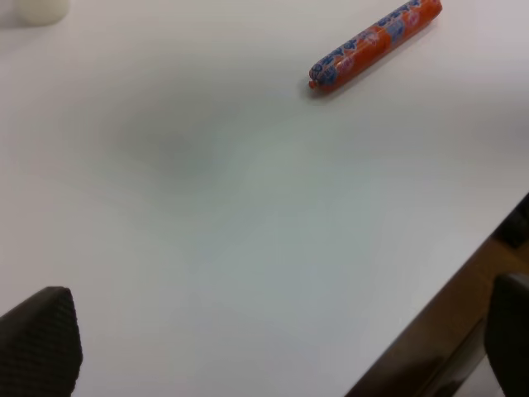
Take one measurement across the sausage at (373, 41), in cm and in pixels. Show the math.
Actual size ≈ 2.9 cm
Edges: (365, 29), (383, 55)
Size in pixels = sqrt((383 - 365)^2 + (55 - 29)^2) = 32 px
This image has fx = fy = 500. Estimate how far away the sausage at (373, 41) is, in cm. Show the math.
Distance = focal length * actual size / size in pixels = 500 * 2.9 / 32 = 45.3 cm
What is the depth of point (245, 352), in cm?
34.4
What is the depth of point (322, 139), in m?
0.437
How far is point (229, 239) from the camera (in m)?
0.385
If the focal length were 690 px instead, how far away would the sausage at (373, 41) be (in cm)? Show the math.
Distance = focal length * actual size / size in pixels = 690 * 2.9 / 32 = 62.5 cm
